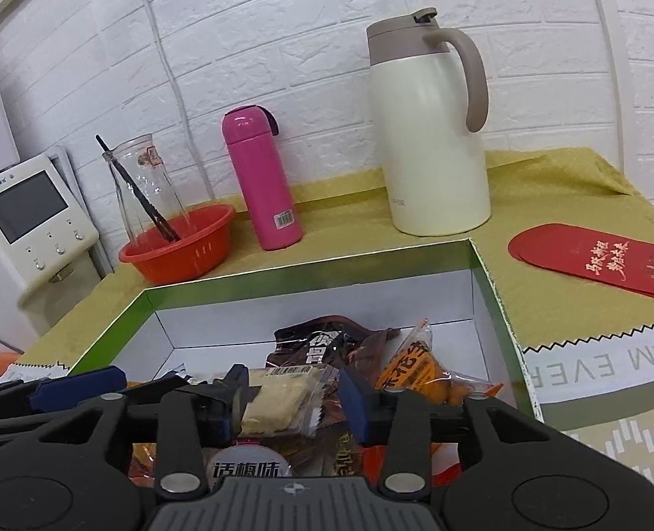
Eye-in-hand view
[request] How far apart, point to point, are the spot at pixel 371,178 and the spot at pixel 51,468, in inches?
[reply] approx. 20.9 in
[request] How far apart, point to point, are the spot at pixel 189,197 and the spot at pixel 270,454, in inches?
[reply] approx. 21.8 in
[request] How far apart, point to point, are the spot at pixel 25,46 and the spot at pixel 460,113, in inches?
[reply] approx. 32.6 in
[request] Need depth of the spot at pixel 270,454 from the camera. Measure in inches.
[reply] approx. 5.7 in
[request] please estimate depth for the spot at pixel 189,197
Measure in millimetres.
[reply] approx. 618 mm
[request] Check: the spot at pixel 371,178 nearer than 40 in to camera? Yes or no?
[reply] yes
